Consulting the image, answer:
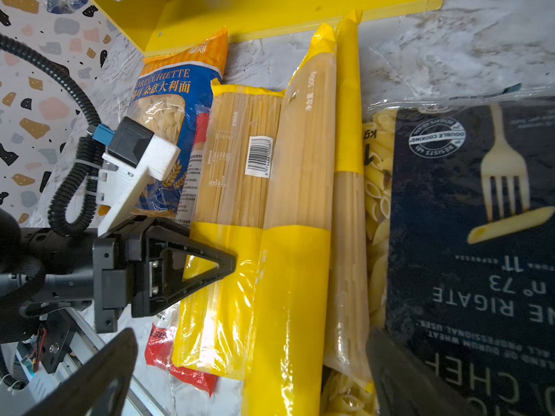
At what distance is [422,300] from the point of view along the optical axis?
0.140 metres

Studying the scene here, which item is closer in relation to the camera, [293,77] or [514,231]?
[514,231]

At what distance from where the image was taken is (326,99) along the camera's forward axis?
0.180 meters

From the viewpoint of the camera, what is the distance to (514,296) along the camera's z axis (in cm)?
12.7

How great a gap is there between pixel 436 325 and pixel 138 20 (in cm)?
61.8

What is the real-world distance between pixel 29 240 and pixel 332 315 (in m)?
0.222

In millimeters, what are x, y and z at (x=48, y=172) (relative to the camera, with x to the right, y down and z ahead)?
(-601, -88, 544)

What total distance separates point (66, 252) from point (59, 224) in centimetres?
2.1

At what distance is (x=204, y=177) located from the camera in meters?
0.227

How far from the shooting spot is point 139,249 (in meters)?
0.156

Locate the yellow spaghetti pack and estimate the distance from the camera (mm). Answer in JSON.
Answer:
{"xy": [237, 201], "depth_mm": 208}

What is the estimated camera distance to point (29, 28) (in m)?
0.467

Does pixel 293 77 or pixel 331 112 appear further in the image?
pixel 293 77

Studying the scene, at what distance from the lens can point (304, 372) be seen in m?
0.136

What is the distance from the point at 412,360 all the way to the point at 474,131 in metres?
0.145

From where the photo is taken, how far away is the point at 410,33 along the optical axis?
25.4cm

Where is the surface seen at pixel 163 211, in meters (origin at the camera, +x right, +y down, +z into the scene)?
(-0.150, 0.005, 0.290)

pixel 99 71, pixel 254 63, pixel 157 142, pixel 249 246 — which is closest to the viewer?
pixel 157 142
